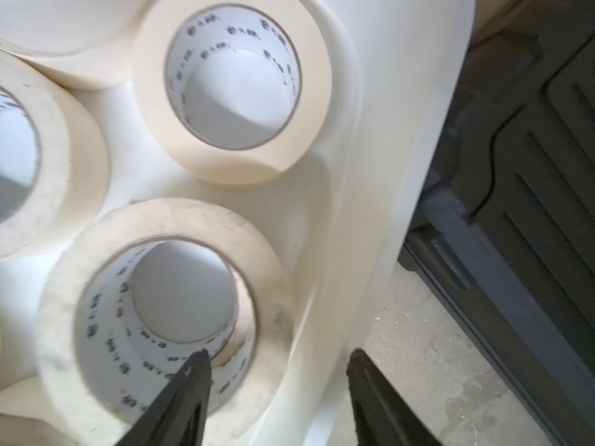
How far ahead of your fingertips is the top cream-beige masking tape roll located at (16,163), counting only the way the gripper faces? 11cm
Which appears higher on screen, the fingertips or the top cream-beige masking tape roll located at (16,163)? The top cream-beige masking tape roll located at (16,163)
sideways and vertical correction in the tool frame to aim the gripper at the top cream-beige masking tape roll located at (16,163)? Left 18cm; up 5cm
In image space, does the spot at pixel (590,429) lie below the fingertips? Yes
